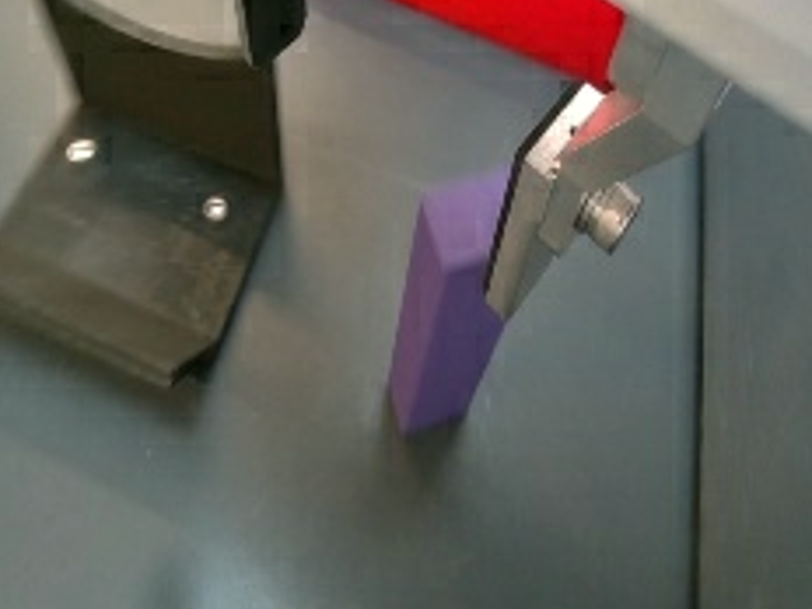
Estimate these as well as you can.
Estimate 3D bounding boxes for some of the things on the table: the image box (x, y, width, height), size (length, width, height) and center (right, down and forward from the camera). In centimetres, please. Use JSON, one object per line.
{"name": "purple block", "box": [388, 168, 120, 266], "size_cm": [3.0, 2.4, 10.1], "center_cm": [1.3, 0.2, 20.1]}

